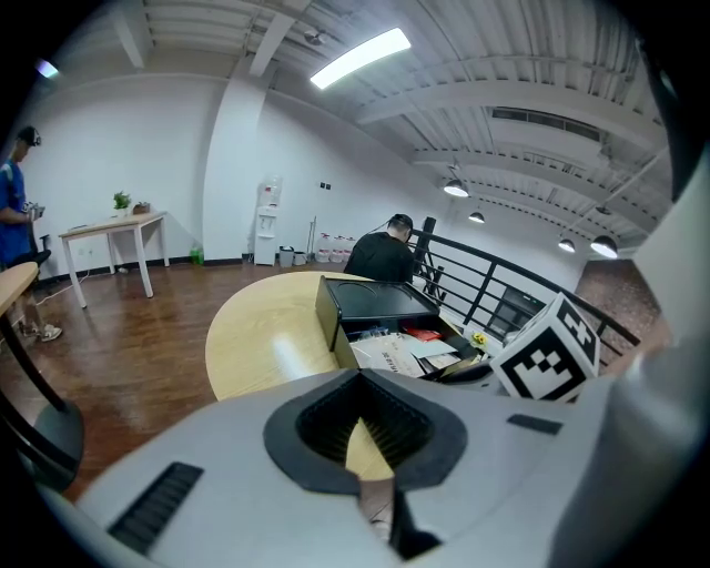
How big is the depth gap between the point at (401, 256) and the point at (276, 367) in meters? Roughly is fine. Use a full sentence.
Answer:
The depth of the point at (401, 256) exceeds that of the point at (276, 367) by 0.9 metres.
Say the depth of the box near (372, 305). (Unit: meters) Roughly is fine. Use a full sentence.
Answer:
The box near (372, 305) has a depth from the camera of 0.3 metres.
